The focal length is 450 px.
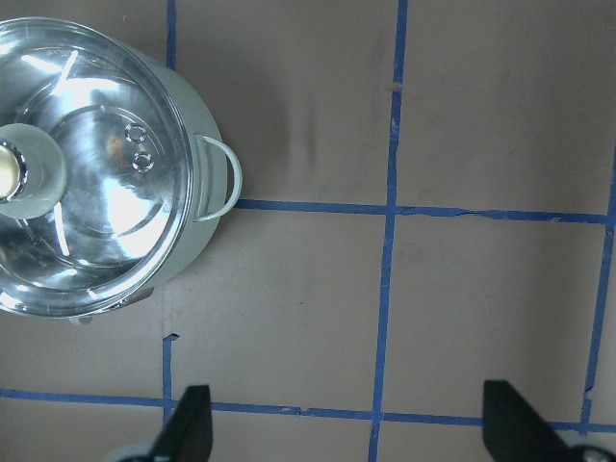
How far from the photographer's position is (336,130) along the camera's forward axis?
1.569 feet

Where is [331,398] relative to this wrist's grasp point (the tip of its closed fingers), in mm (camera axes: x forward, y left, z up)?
(354, -13, -135)

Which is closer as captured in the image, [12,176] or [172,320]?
[12,176]

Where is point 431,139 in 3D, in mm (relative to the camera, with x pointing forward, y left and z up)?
(475, -129, 98)

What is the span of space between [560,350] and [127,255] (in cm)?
47.2

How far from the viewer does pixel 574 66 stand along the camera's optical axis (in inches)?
18.09

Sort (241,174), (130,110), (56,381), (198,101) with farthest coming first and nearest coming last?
(56,381)
(130,110)
(198,101)
(241,174)

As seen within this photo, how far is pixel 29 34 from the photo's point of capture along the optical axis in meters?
0.353

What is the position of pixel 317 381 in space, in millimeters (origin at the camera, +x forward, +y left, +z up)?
(513, -8, -172)

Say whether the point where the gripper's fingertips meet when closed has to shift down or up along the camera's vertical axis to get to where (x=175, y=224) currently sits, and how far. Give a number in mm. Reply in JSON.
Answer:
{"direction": "up", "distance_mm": 63}

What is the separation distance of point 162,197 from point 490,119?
1.130ft

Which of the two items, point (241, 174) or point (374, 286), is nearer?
point (241, 174)

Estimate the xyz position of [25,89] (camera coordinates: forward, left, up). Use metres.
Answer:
(0.411, 0.263, 0.131)

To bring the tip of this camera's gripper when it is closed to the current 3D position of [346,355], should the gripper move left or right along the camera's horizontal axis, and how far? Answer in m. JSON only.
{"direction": "right", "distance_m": 0.029}

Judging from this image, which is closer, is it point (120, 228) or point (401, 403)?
point (120, 228)

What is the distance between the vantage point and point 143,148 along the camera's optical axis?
0.429 metres

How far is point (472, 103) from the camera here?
0.469 m

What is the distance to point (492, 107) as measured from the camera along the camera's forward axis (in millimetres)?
468

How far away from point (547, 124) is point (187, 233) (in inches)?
14.98

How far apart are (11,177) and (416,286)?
1.267ft

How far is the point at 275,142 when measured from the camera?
0.482 metres

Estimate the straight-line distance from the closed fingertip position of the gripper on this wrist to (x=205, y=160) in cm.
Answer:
26.6

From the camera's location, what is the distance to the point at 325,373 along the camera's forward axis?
511 millimetres

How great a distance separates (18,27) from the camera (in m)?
0.347

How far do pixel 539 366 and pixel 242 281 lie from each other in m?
0.346

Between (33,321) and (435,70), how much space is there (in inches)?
20.94

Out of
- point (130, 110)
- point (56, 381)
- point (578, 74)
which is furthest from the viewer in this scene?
point (56, 381)
